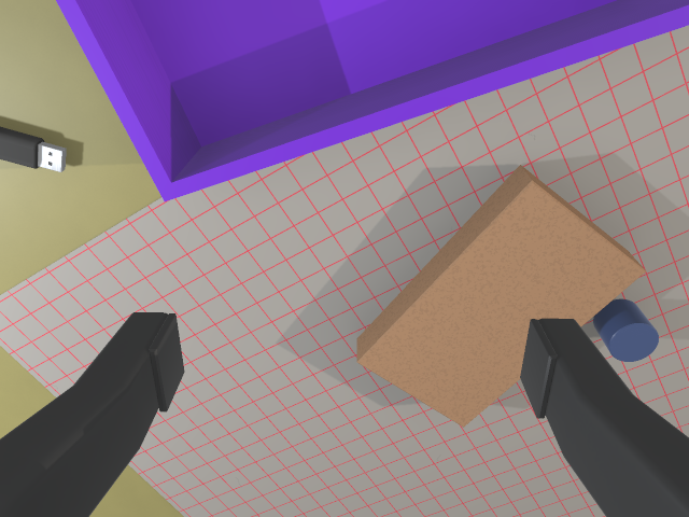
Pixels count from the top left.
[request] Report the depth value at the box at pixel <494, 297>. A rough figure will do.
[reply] Around 293 millimeters.
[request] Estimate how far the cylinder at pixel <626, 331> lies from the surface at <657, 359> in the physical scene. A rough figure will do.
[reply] I'd say 58 millimeters.
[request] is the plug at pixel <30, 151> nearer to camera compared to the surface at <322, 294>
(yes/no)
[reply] yes
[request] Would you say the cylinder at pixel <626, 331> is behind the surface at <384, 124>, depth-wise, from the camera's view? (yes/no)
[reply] yes
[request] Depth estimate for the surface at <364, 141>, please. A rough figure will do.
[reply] It's roughly 280 millimeters from the lens.
